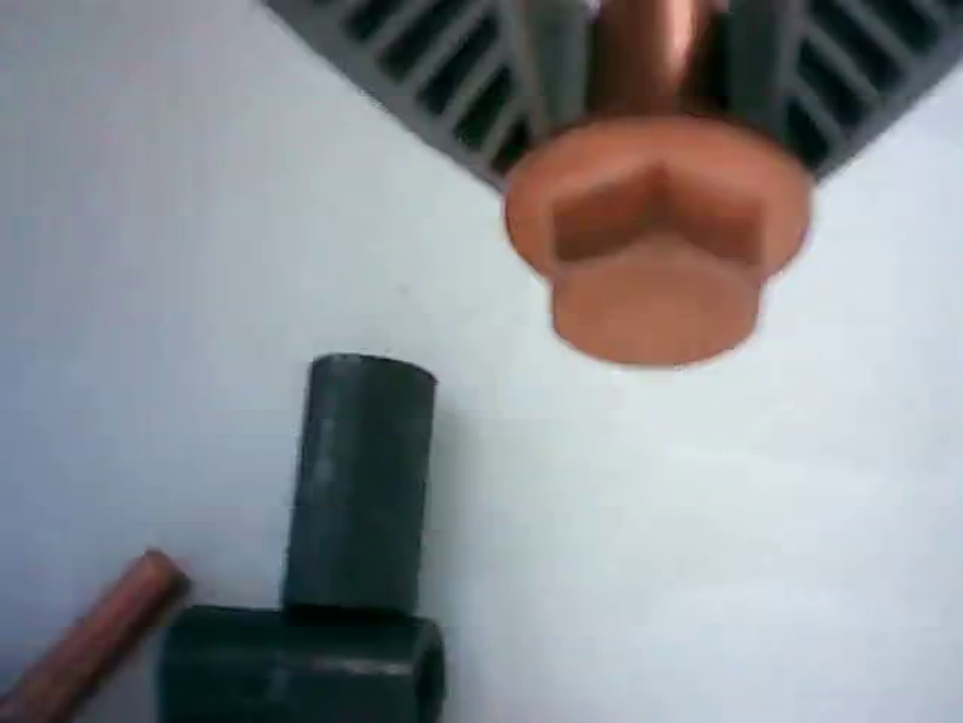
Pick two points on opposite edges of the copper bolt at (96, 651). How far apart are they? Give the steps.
Real size ≈ 2.0 cm
Edges: (73, 628), (114, 668)
Size in pixels = √((114 - 73)² + (668 - 628)²) = 57 px
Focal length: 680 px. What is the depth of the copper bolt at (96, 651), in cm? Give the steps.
Depth = focal length · real size / size in pixels = 680 · 2.0 / 57 = 23.9 cm
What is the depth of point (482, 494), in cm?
23.3
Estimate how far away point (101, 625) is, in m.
0.229
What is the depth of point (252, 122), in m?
0.205
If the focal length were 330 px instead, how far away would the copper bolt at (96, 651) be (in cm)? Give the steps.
Depth = focal length · real size / size in pixels = 330 · 2.0 / 57 = 11.6 cm
